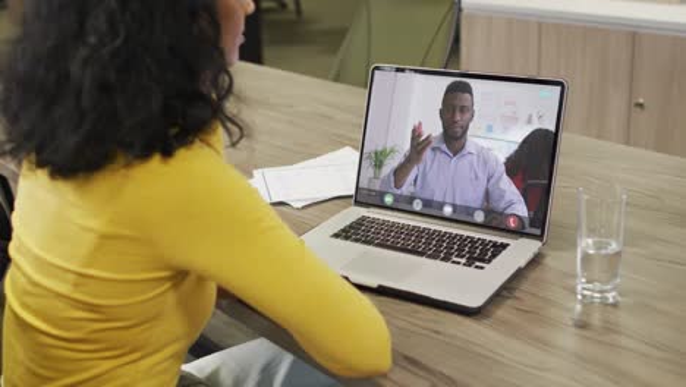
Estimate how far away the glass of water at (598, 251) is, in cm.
117.9
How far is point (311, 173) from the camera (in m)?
1.60
